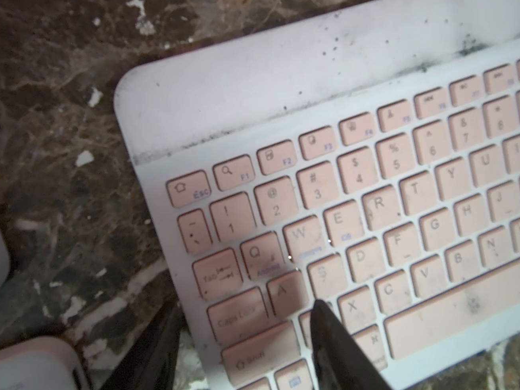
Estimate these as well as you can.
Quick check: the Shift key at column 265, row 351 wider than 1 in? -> No
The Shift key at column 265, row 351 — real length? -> 1.1 in
